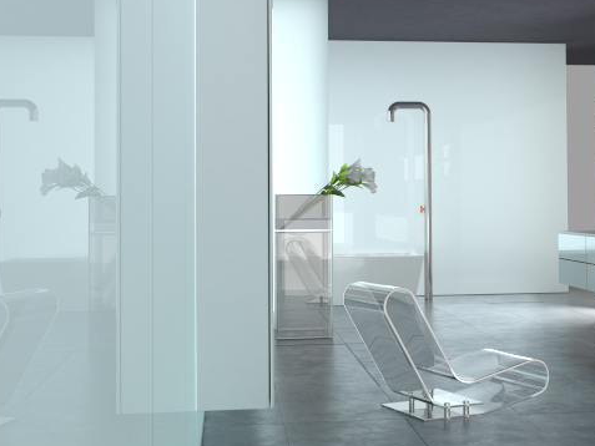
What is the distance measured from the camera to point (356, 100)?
53.0 feet

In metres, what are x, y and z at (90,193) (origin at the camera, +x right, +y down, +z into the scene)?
(-0.26, -0.04, 1.44)

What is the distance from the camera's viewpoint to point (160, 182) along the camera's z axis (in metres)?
2.86

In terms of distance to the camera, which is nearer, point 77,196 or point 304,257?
point 77,196

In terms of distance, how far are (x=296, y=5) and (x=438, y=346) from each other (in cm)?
608

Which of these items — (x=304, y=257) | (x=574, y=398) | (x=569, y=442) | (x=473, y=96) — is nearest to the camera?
(x=569, y=442)

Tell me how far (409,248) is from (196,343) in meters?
9.69

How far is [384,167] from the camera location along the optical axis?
16210mm

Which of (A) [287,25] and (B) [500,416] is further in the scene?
(A) [287,25]

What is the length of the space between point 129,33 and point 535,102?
587 inches

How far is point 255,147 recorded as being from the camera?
579 centimetres

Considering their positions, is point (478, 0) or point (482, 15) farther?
point (482, 15)

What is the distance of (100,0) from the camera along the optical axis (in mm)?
1540

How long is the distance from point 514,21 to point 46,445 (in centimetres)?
1397

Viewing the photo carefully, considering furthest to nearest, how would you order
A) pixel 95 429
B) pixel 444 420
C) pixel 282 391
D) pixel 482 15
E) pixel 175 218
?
pixel 482 15, pixel 282 391, pixel 444 420, pixel 175 218, pixel 95 429

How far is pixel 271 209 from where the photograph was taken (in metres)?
5.80

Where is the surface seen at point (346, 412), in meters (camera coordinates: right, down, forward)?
(0.33, 1.28, 7.51)

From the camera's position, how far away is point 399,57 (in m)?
16.2

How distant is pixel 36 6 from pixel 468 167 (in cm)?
1551

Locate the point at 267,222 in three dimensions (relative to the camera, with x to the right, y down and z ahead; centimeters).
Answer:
(-15, -1, 580)

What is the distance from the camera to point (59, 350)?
3.87 ft

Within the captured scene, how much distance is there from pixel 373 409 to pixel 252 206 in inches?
94.6

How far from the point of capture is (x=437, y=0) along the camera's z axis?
12.9 metres
